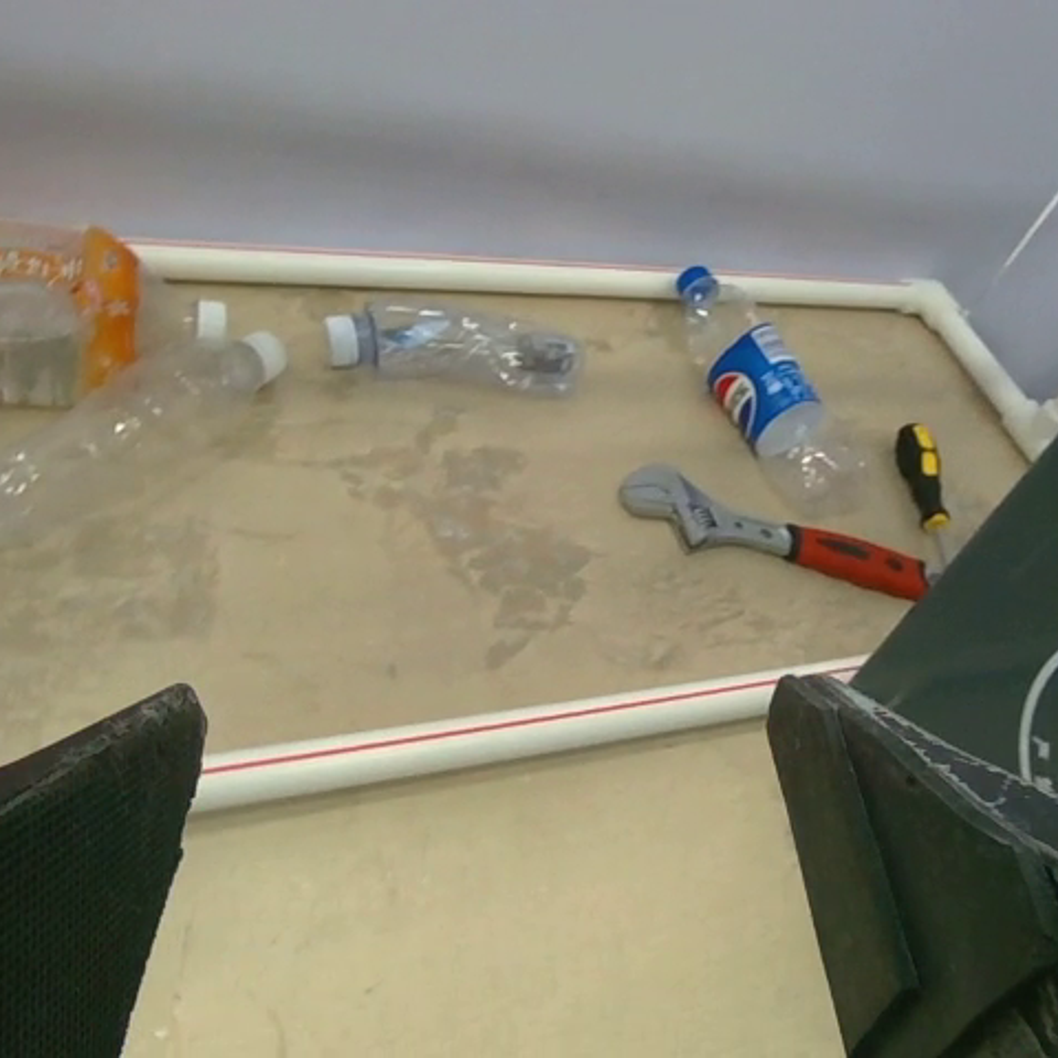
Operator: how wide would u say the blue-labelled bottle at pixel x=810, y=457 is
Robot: Close to 6.2 centimetres.
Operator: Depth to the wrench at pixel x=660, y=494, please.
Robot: 63.9 centimetres from the camera.
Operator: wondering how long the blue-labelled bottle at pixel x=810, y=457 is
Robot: My estimate is 23.3 centimetres.
